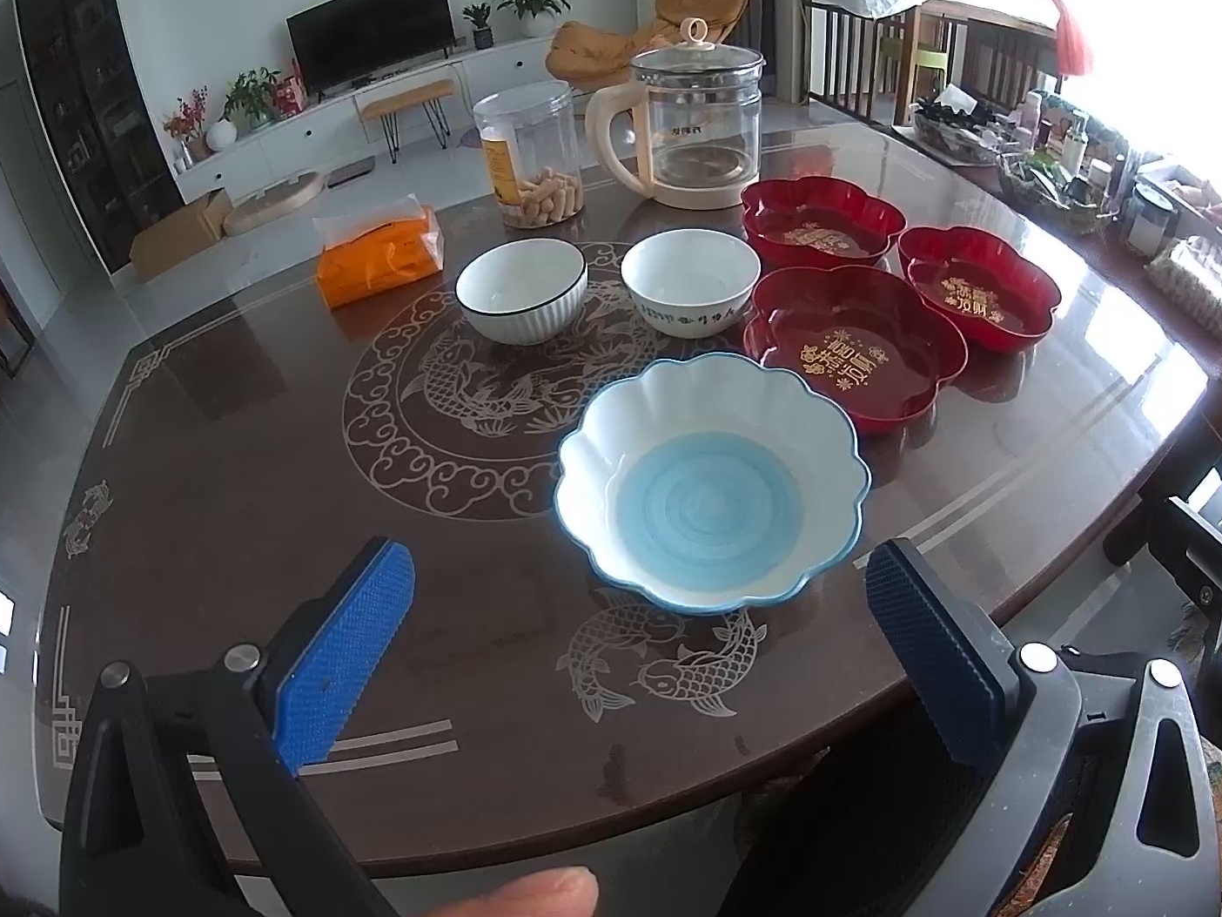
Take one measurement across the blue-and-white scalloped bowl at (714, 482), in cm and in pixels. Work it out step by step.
Actual span ≈ 17.5 cm
Edges: (554, 506), (862, 460)
Span in the image = √((862 - 554)² + (506 - 460)²) = 311 px
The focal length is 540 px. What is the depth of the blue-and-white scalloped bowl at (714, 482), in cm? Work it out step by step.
Distance from the camera = focal length · actual span / span in the image = 540 · 17.5 / 311 = 30.4 cm
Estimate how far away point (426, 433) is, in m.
0.396
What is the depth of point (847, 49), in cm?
196.0
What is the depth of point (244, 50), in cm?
180.7
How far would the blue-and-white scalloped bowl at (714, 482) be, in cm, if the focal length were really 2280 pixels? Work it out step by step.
Distance from the camera = focal length · actual span / span in the image = 2280 · 17.5 / 311 = 128.3 cm
